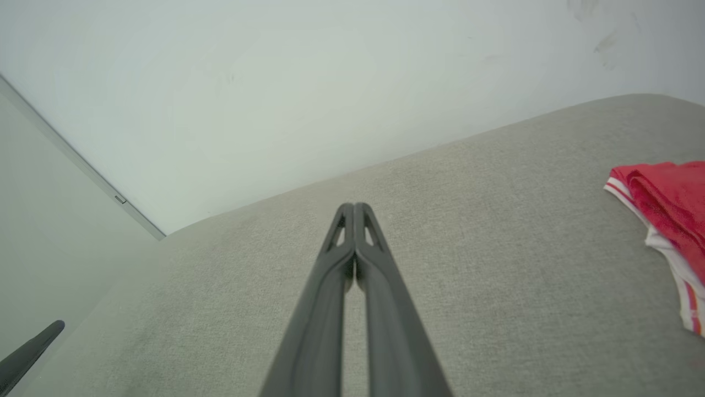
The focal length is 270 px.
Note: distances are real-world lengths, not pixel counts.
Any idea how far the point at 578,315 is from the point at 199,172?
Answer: 91.1 centimeters.
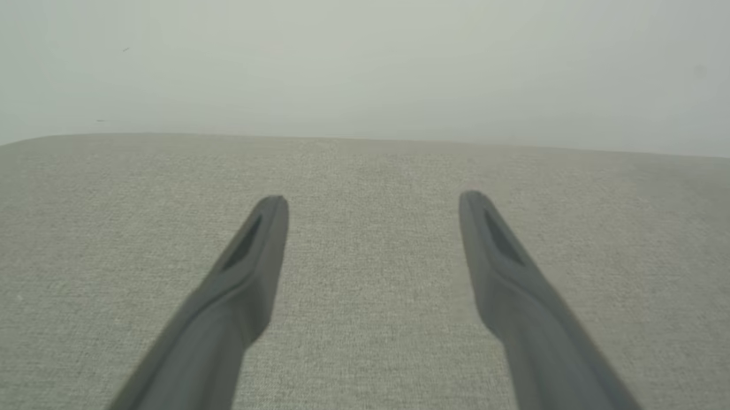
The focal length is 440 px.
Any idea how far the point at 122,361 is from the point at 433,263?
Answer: 19.4 centimeters.
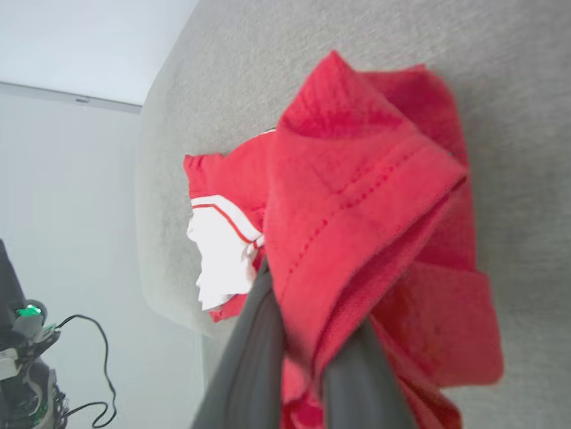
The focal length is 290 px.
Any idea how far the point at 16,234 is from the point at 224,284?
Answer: 85.3 centimeters.
